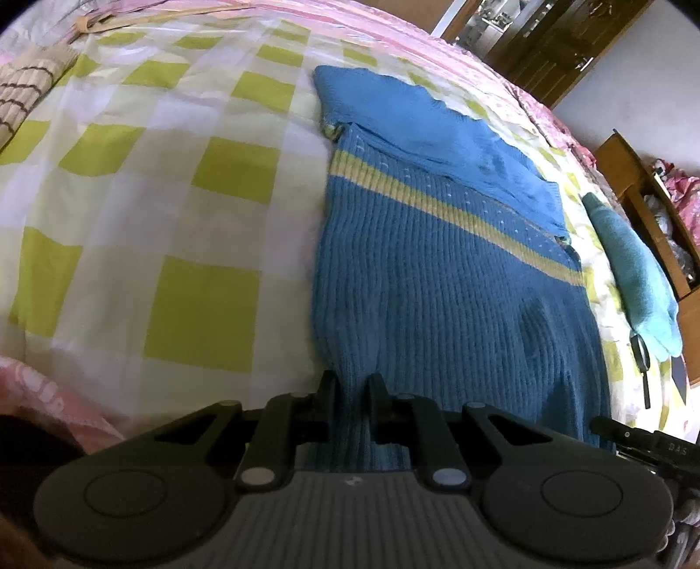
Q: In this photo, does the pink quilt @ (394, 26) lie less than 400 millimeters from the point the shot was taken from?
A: No
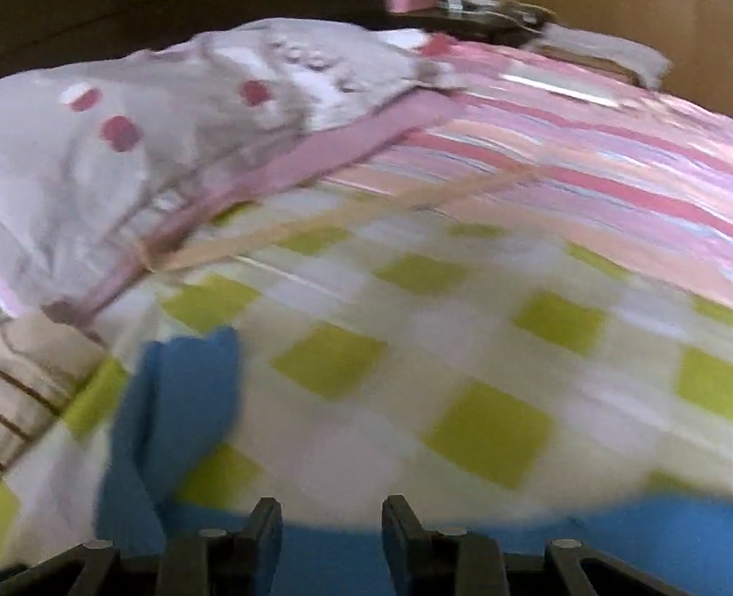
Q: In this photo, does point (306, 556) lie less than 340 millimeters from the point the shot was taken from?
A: Yes
